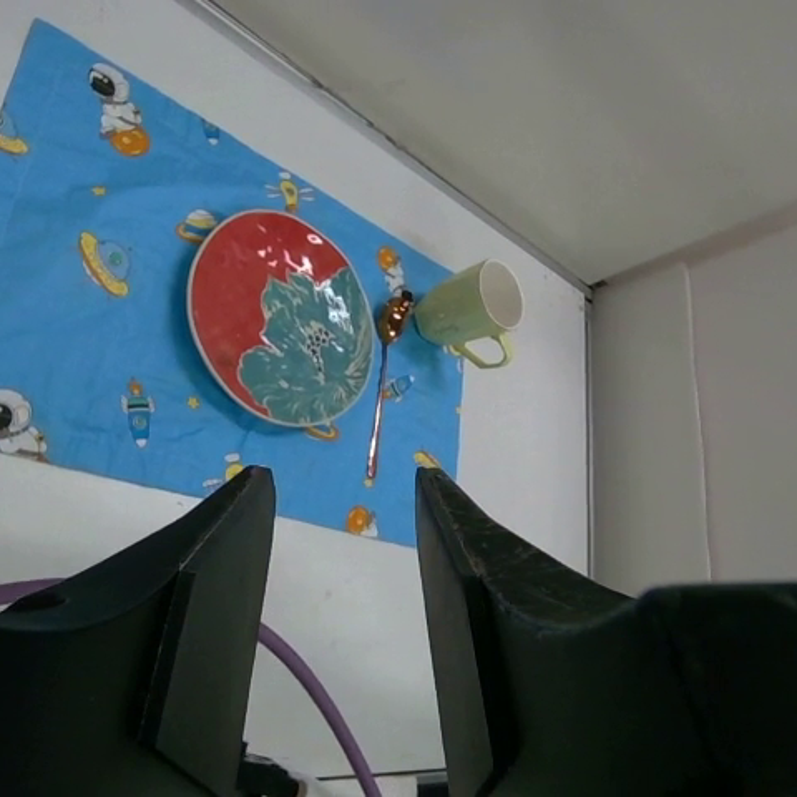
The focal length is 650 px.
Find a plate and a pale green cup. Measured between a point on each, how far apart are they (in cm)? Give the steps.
Plate: pixel (279, 306), depth: about 64.0 cm
Pale green cup: pixel (479, 306), depth: about 70.1 cm
Gap across the image: about 20.7 cm
Depth gap = 70.1 - 64.0 = 6.1 cm
Total distance = sqrt(gap across the image^2 + depth gap^2) = sqrt(20.7^2 + 6.1^2) = 21.6 cm
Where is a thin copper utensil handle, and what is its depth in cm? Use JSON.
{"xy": [379, 415], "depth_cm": 71.5}
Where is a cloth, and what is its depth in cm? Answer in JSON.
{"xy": [53, 352], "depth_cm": 49.6}
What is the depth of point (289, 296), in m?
0.650
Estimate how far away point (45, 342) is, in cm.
49.3
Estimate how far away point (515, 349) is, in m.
0.919
